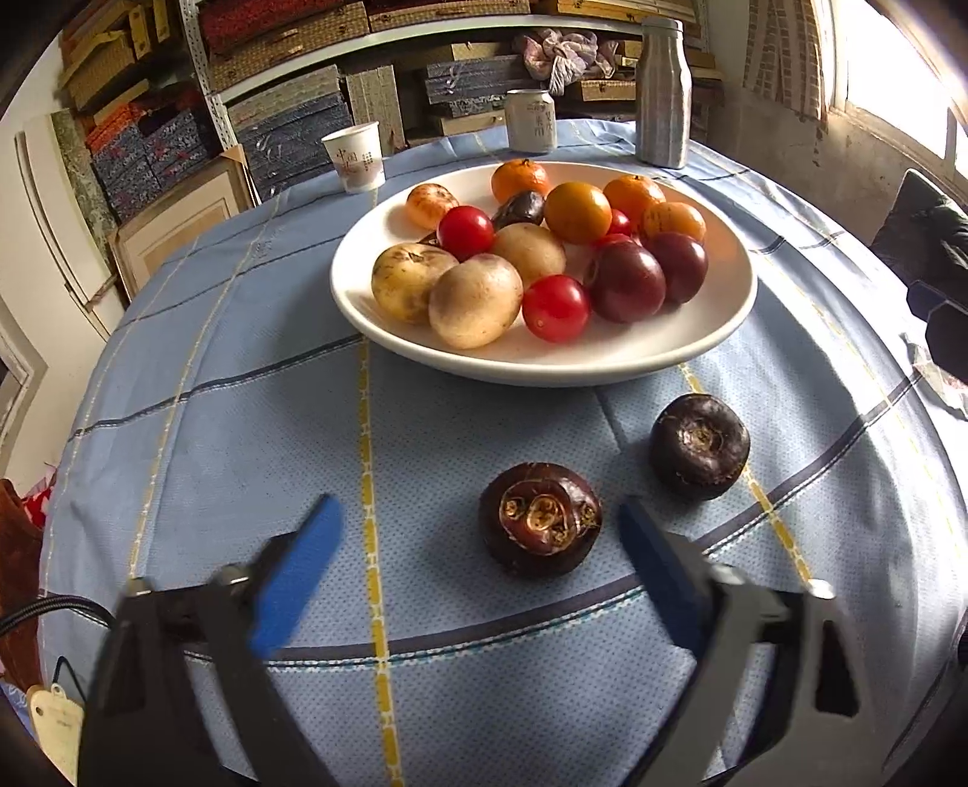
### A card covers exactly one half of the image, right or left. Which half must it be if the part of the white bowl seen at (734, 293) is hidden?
right

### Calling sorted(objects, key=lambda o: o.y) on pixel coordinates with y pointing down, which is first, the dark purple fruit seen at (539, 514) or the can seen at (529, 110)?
the can

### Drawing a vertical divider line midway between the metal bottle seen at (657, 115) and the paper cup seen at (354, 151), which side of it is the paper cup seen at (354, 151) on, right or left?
left

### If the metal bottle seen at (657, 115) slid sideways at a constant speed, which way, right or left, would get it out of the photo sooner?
right

